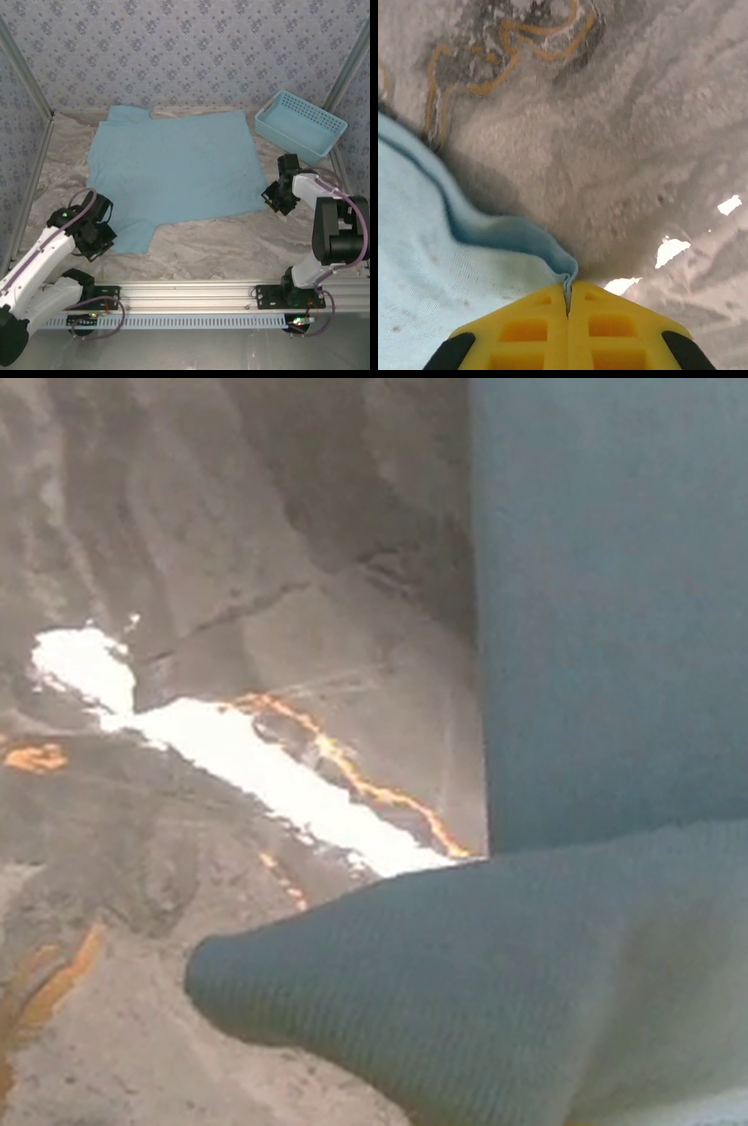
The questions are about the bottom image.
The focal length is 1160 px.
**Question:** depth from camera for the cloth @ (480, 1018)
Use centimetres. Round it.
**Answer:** I'd estimate 9 centimetres.

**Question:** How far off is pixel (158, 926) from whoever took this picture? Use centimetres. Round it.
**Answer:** The depth is 16 centimetres.

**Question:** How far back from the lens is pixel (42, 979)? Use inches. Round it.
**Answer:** Looks like 6 inches.

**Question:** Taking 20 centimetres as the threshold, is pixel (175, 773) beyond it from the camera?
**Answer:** No.

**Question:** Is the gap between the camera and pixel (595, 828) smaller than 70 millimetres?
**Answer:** No.

